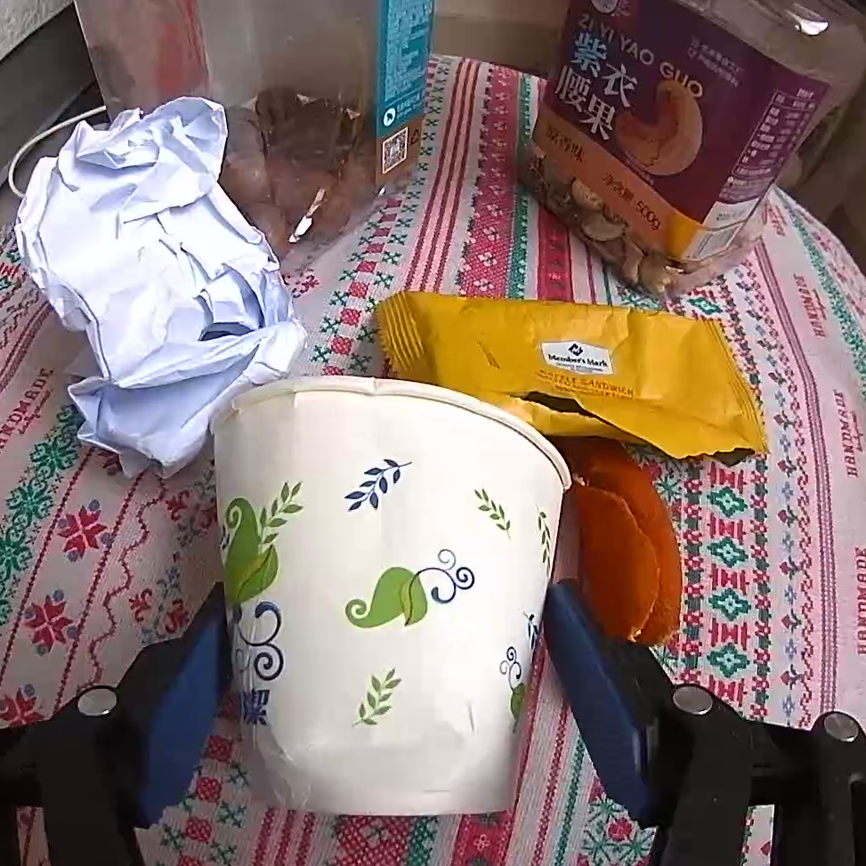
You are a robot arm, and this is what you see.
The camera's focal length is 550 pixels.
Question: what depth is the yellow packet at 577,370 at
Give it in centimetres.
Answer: Approx. 16.3 cm

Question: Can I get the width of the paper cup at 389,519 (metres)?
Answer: Approx. 0.063 m

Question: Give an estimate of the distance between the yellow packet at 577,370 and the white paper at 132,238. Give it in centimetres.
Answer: Approx. 13.2 cm

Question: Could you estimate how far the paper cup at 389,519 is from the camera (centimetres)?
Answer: Approx. 9.5 cm

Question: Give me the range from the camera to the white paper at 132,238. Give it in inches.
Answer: Approx. 4.4 in

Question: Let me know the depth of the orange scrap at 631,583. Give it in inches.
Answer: Approx. 5.1 in

